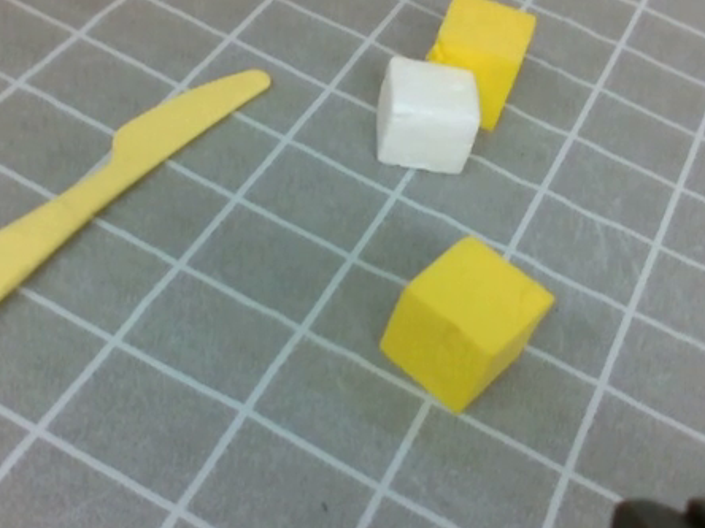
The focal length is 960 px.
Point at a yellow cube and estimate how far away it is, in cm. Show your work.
Location: (469, 311)
Endpoints: (413, 378), (510, 265)
Size in pixels = √((510 − 413)² + (378 − 265)²) = 149 px
Real size ≈ 4.9 cm
Distance from the camera = focal length × real size ÷ size in pixels = 960 × 4.9 ÷ 149 = 31.6 cm
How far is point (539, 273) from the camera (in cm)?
36.1
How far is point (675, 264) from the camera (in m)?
0.377
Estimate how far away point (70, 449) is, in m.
0.285
